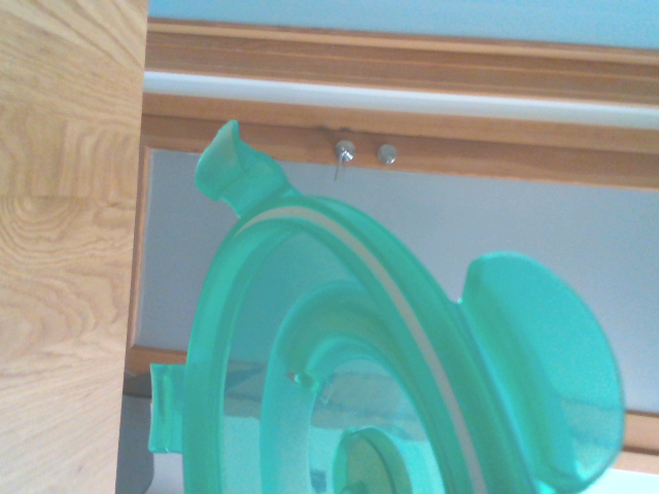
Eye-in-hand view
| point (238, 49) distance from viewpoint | 2.1 m |
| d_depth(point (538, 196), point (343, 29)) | 0.6 m |
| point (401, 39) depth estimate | 2.0 m |
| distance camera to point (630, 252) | 2.5 m |
